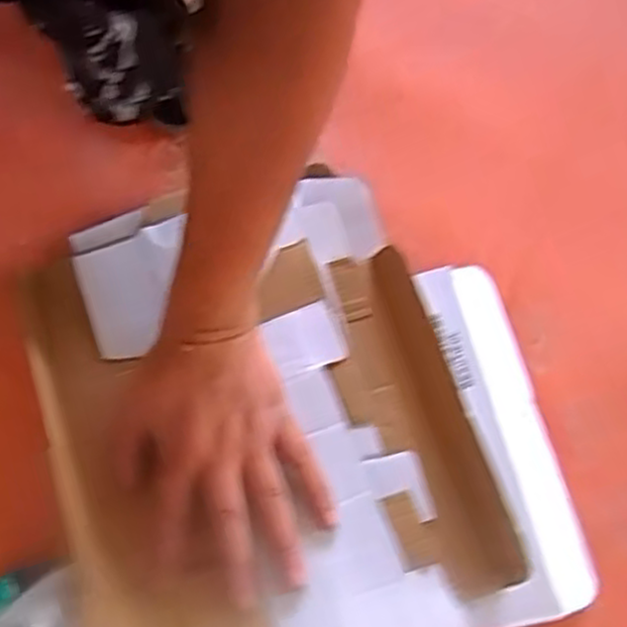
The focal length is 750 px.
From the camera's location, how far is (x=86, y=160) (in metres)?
0.537

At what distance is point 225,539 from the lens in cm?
44.3

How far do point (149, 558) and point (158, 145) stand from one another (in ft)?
0.951

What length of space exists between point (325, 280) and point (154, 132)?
177mm

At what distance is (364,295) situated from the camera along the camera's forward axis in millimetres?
504

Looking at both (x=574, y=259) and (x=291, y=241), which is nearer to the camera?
(x=291, y=241)

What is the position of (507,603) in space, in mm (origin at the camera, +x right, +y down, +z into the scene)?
(110, 167, 453)

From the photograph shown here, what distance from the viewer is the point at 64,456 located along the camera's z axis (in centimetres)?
44.4

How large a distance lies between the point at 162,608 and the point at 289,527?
3.50 inches

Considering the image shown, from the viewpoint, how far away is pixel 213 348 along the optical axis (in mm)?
450

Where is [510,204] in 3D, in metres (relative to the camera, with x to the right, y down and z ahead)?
(0.142, -0.080, 0.569)

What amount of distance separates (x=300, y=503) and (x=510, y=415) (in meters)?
0.143

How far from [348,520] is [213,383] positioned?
0.376 ft

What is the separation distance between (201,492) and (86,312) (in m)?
0.146

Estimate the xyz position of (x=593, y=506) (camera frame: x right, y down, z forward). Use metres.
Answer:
(0.169, 0.118, 0.487)

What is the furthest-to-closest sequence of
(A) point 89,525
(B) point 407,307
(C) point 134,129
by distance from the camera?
1. (C) point 134,129
2. (B) point 407,307
3. (A) point 89,525

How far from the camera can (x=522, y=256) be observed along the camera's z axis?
54.8 cm

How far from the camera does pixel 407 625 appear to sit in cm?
43.8

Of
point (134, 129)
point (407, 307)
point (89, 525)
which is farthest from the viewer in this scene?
point (134, 129)

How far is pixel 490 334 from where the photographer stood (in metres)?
0.503

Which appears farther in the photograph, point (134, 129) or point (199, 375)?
point (134, 129)

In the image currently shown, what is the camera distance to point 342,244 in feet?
1.659
